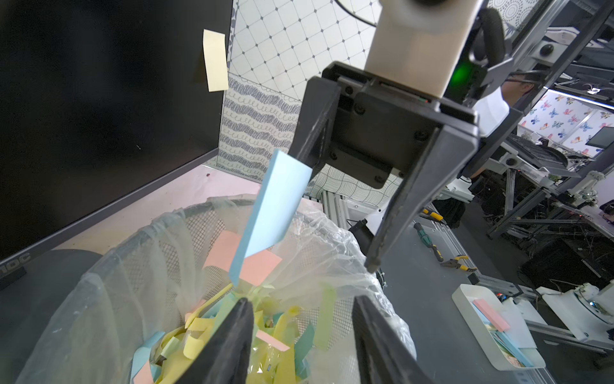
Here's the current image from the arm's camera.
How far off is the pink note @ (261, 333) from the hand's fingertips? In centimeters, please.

roughly 18.3cm

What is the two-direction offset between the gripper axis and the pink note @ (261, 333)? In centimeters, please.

left: 4.7cm, down: 15.7cm

